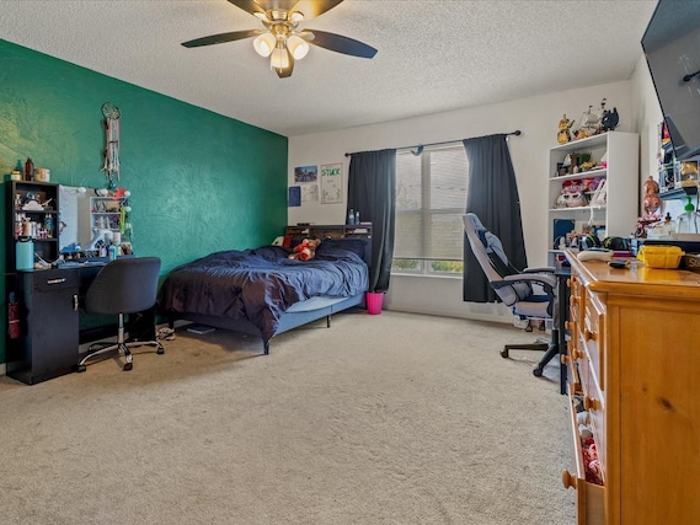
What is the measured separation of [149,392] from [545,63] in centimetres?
395

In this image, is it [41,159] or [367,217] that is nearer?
[41,159]

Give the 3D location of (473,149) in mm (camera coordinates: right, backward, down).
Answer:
(1395, -4336, -1288)

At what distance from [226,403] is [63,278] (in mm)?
1612

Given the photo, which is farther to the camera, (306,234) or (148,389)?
(306,234)

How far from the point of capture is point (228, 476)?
62.9 inches

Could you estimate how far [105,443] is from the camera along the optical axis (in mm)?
1835

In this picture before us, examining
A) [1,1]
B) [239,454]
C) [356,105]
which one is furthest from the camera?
[356,105]

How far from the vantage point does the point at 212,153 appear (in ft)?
14.5

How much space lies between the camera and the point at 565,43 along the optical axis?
2876 millimetres

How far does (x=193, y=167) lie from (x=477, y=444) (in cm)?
388

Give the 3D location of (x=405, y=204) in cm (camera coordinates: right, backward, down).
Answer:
(72, -497, -76)

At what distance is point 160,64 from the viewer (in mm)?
3172

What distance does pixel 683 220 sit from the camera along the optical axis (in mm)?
2047

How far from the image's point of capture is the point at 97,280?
9.08 ft

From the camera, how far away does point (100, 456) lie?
172 cm

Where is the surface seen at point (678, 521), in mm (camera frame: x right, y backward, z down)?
(778, -915, 616)

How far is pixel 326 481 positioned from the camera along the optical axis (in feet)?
5.17

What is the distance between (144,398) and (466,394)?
6.66 feet

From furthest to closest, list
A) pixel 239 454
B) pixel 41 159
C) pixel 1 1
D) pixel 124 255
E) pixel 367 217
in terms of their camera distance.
pixel 367 217 > pixel 124 255 > pixel 41 159 > pixel 1 1 > pixel 239 454

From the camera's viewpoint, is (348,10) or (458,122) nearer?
(348,10)

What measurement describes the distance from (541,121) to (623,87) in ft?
2.30

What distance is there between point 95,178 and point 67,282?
3.53 feet
